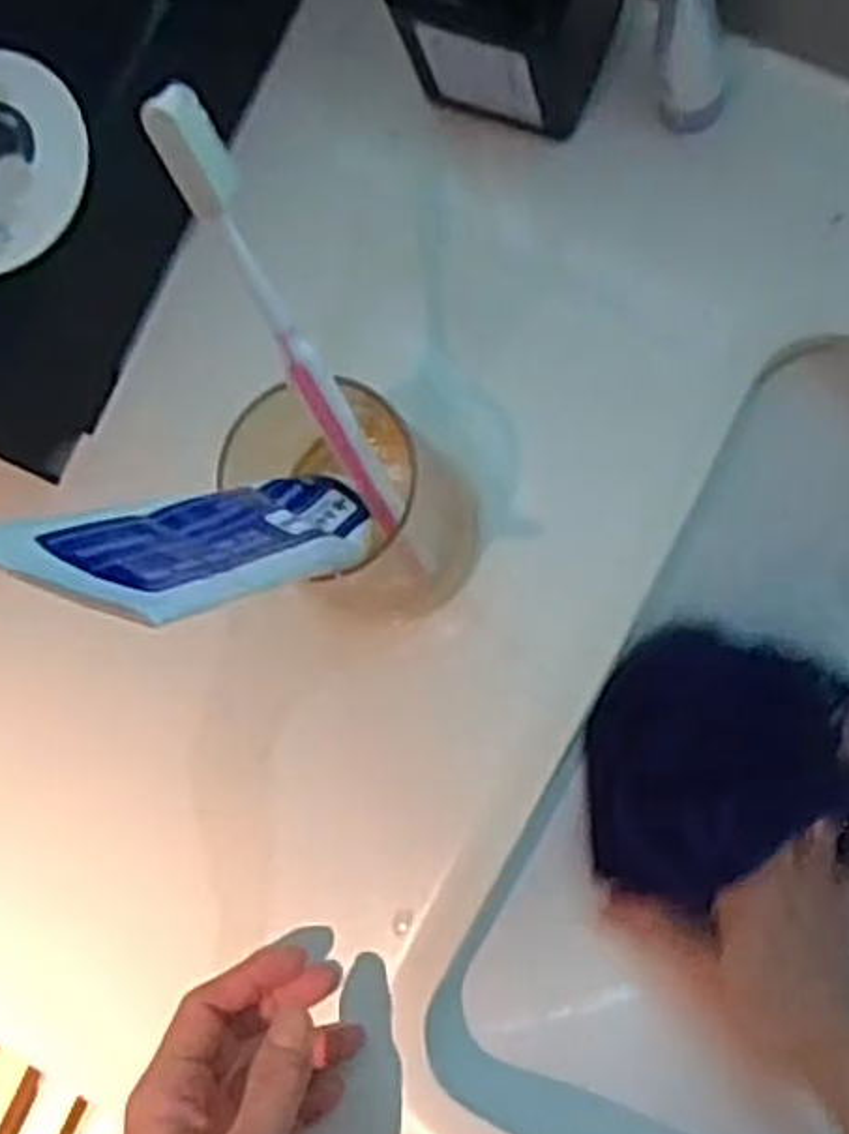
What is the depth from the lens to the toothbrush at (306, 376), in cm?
37.8
